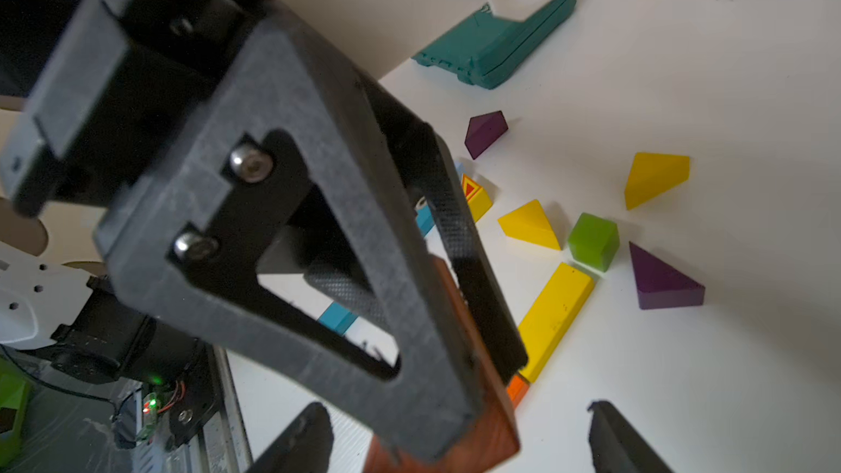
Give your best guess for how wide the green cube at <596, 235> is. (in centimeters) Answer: 4 cm
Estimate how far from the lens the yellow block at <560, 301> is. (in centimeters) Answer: 30 cm
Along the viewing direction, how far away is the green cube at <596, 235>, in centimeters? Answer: 30 cm
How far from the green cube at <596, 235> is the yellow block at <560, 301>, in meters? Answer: 0.06 m
